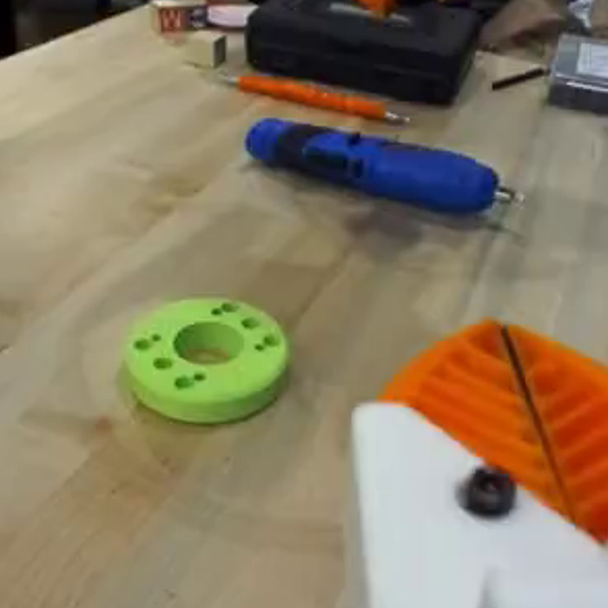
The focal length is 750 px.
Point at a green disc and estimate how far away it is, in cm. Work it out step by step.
Pixel: (209, 344)
Edges: (125, 360), (288, 360)
Span in the image = 288 - 125 = 163 px
Actual span ≈ 8.6 cm
Distance from the camera = focal length × actual span / span in the image = 750 × 8.6 / 163 = 39.6 cm
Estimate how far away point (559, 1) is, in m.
1.598
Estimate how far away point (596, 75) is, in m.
0.807
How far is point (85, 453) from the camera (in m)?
0.366
